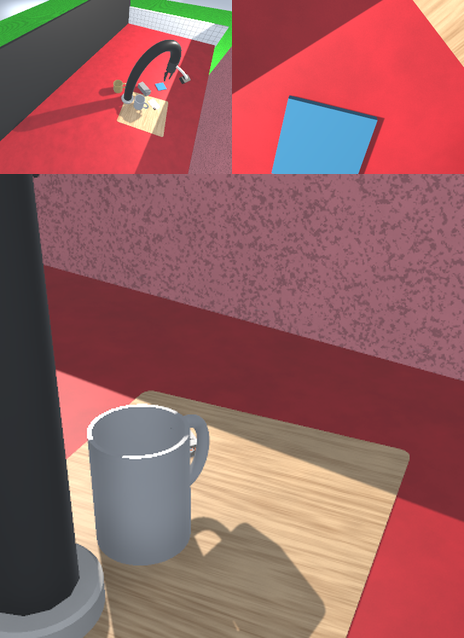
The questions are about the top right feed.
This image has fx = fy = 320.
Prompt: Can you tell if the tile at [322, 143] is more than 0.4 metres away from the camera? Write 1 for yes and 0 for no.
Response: 0

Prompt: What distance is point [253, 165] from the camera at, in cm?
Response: roughly 26.4 centimetres

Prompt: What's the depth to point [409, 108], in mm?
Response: roughly 249 millimetres

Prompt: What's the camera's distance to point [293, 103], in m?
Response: roughly 0.238 metres

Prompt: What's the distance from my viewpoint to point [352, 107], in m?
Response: roughly 0.247 metres

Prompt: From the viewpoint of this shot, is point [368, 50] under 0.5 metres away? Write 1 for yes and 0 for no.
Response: 1

